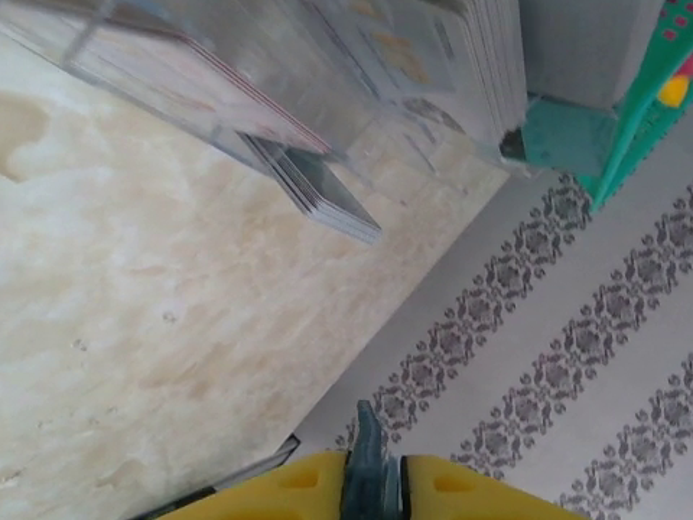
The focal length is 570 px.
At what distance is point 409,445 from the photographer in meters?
0.77

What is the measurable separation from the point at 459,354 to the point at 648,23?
0.66m

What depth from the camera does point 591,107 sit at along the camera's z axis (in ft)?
0.60

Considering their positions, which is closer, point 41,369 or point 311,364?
point 41,369

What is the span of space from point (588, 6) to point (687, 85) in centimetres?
56.3

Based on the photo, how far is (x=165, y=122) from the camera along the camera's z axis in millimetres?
212

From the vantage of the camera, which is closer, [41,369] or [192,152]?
[192,152]

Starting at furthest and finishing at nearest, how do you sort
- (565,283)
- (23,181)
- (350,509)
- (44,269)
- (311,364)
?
(565,283) > (311,364) > (44,269) > (23,181) > (350,509)

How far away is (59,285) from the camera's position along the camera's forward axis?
0.746ft

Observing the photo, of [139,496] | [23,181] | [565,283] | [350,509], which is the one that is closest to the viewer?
[350,509]

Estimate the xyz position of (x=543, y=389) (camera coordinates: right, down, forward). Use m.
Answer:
(0.257, 0.168, 0.724)

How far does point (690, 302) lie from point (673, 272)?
1.68 inches

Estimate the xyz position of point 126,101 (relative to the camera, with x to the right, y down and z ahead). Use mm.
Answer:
(-73, -52, 192)

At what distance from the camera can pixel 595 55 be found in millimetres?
145

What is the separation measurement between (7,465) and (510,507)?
0.29 m

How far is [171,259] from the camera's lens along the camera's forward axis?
0.27m

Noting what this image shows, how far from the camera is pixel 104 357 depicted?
28.6 centimetres

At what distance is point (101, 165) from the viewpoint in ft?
0.67

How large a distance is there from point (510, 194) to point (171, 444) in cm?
54.3

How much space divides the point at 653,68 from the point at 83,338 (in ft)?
1.18

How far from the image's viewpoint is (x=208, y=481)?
1.924ft

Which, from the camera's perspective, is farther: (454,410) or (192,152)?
(454,410)

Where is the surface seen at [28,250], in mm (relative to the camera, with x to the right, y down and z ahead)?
(-112, -3, 204)
